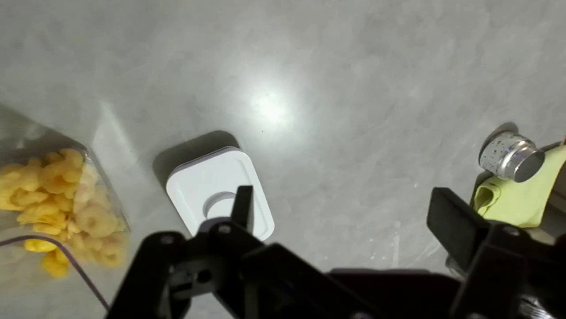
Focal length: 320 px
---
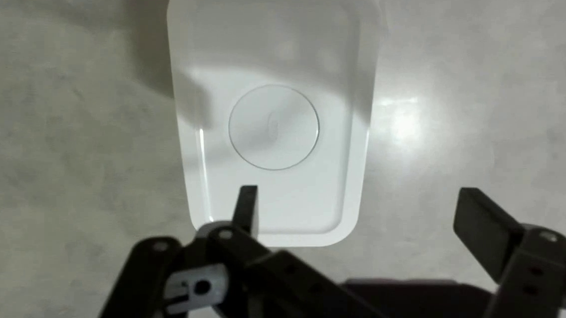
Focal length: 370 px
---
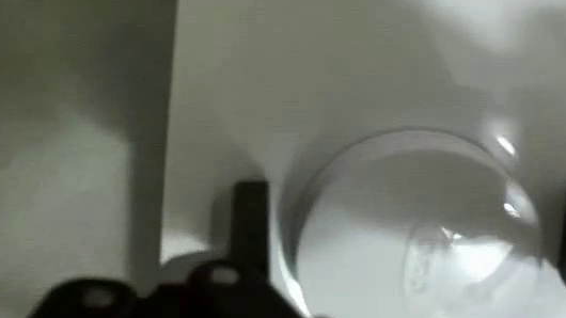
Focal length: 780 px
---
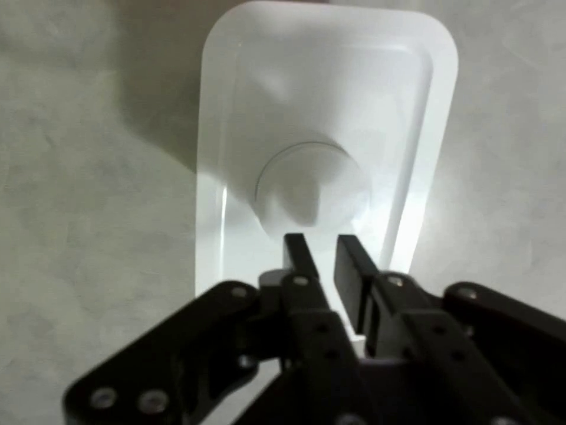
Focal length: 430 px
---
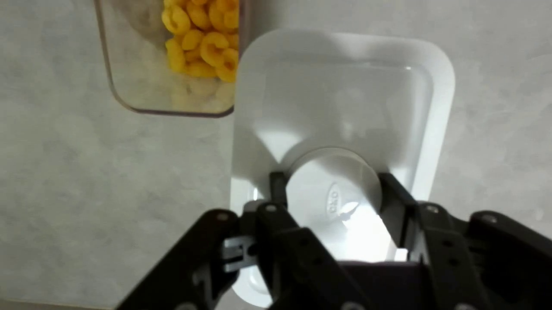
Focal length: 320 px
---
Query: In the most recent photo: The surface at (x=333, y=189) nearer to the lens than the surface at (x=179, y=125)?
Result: Yes.
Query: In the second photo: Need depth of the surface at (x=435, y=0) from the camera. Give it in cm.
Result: 31.8
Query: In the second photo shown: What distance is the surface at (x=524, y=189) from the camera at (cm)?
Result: 39.6
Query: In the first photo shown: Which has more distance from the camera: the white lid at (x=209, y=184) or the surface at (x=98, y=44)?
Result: white lid at (x=209, y=184)
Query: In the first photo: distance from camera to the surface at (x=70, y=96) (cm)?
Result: 32.4
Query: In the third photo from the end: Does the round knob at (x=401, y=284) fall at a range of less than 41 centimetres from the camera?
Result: Yes.
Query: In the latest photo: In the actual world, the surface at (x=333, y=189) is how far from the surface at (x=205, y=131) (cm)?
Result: 27.8
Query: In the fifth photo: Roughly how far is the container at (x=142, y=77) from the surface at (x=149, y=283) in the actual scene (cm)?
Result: 35.4
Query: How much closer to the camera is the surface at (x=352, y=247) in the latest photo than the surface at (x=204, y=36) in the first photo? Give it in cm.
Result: 14.9
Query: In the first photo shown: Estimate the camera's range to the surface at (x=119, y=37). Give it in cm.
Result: 31.2
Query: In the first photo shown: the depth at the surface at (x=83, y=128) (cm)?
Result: 34.3
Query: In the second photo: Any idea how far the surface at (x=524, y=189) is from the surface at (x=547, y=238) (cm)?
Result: 33.9
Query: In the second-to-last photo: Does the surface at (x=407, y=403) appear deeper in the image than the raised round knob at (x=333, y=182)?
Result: No.
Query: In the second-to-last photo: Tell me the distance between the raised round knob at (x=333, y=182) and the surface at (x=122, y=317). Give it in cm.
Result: 31.2
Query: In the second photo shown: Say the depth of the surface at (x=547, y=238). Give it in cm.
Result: 11.1
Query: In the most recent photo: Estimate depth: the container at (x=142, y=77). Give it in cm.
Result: 38.7
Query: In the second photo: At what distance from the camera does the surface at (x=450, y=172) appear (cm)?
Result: 38.8
